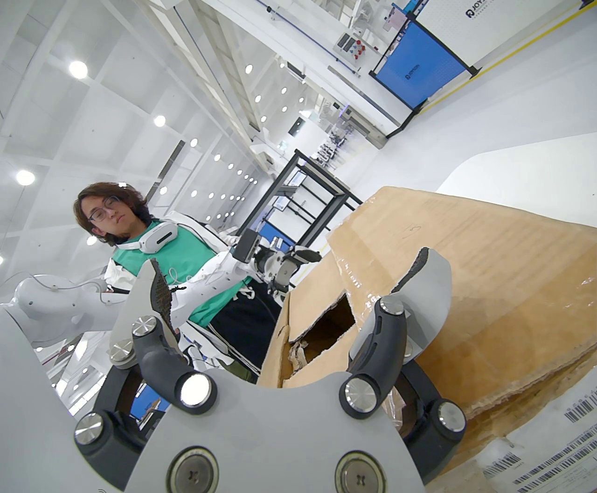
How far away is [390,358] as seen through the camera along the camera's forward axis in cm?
6.5

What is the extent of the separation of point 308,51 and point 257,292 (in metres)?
4.255

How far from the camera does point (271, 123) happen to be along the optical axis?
5.732 m

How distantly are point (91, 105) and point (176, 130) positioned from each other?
1.721m

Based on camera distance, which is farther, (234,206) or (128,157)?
(234,206)

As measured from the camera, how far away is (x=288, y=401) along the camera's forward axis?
5.9 cm

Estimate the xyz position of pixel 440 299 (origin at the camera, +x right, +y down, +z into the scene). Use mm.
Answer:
(58, 22, 83)

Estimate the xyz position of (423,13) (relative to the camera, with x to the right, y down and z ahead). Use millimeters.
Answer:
(1638, -2781, 2403)

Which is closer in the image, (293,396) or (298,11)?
(293,396)

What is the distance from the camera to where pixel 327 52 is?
3.499 metres

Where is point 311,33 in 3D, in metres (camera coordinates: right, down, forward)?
(0.367, -3.391, 3.410)

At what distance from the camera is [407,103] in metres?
3.758

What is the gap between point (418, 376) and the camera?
0.077 meters

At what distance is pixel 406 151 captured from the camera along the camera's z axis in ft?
9.530

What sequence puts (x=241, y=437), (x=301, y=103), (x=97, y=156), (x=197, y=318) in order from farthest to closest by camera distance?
1. (x=301, y=103)
2. (x=97, y=156)
3. (x=197, y=318)
4. (x=241, y=437)

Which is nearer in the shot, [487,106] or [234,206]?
[487,106]

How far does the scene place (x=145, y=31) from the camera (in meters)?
3.050

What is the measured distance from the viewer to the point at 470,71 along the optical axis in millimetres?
2512

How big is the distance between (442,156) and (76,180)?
5.224 metres

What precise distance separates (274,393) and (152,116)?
5269 millimetres

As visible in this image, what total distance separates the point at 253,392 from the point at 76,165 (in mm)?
4952

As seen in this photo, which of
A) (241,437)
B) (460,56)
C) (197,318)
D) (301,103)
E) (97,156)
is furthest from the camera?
(301,103)

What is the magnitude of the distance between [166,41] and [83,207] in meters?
4.285
